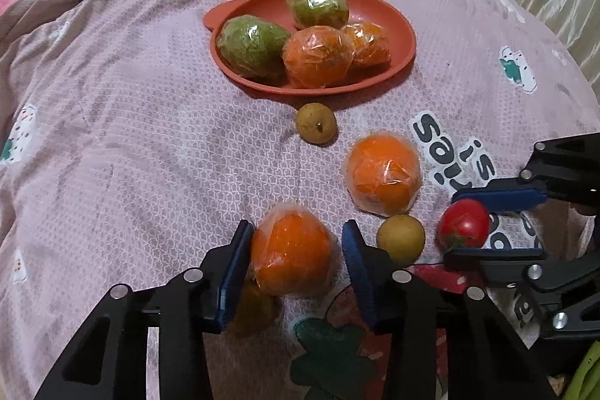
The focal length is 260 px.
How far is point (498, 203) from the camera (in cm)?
11.0
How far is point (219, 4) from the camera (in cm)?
19.9
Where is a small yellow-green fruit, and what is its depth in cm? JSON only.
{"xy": [401, 235], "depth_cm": 11.0}
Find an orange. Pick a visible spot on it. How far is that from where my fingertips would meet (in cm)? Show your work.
Where the fingertips would meet: at (295, 233), depth ≈ 13.1 cm
Orange: at (383, 170), depth ≈ 11.1 cm
Forward = object depth - fingertip depth = 11.1 - 13.1 = -2.0 cm
Right of the fingertips ≈ 3.9 cm
Down from the fingertips ≈ -3.3 cm
Distance = sqrt(forward^2 + right^2 + down^2) = sqrt((-2.0)^2 + 3.9^2 + (-3.3)^2) = 5.5 cm
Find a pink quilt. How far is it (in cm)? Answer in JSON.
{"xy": [119, 158], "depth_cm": 13.3}
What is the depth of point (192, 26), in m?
0.185
